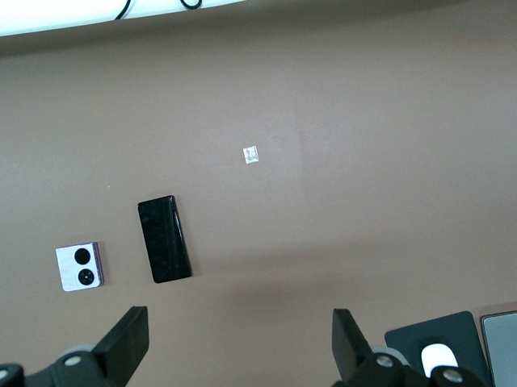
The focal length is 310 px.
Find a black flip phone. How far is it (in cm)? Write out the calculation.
Pixel: (166, 246)
Endpoints: (155, 199), (173, 280)
Span in the image = √((173 − 155)² + (280 − 199)²) = 83 px
True span ≈ 15.5 cm
Distance from the camera = focal length × true span ÷ span in the image = 310 × 15.5 ÷ 83 = 57.9 cm
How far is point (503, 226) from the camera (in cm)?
55.6
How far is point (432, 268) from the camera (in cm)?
56.5
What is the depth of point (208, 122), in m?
0.583
